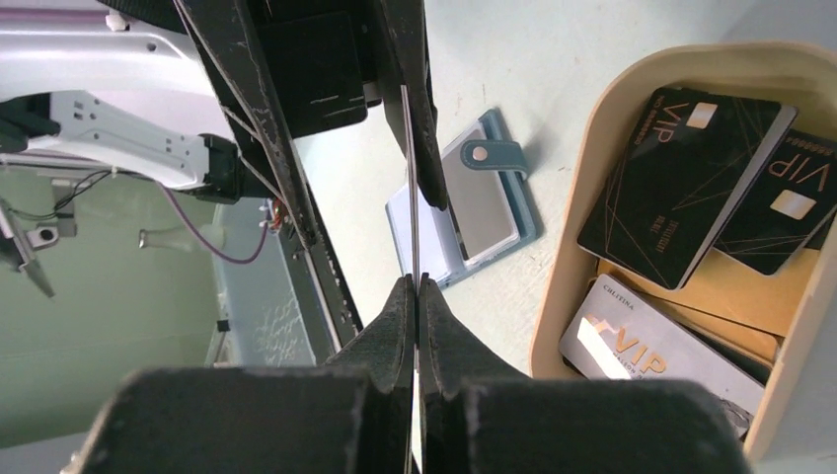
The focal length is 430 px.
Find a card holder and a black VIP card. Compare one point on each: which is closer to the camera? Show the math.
Card holder: at (493, 153), depth ≈ 27.2 cm
Black VIP card: at (707, 135), depth ≈ 18.2 cm
Depths: 18.2 < 27.2
Answer: black VIP card
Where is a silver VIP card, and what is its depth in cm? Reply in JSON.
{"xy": [623, 343], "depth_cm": 21.2}
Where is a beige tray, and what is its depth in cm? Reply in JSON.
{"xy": [780, 71], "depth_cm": 15.6}
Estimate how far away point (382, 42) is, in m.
0.151
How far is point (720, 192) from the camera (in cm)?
17.4
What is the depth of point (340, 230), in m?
0.516
